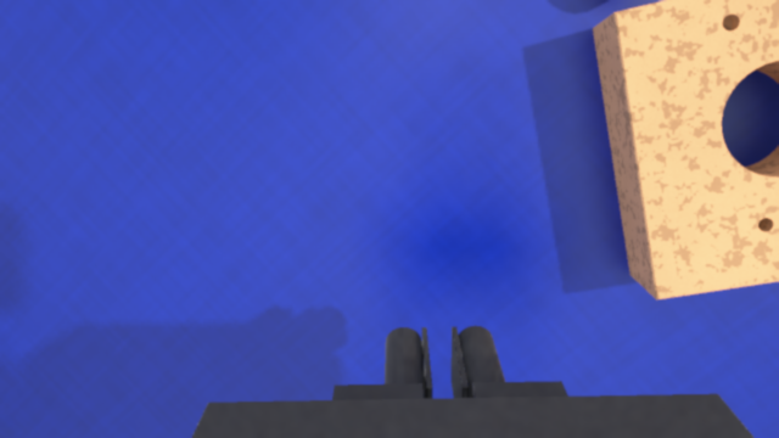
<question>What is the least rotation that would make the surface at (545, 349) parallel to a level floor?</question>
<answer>0°</answer>
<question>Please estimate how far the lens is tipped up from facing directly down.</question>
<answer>13°</answer>
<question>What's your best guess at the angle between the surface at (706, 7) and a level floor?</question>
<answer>0°</answer>
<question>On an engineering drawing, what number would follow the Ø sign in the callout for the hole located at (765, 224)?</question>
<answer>0.004 m</answer>
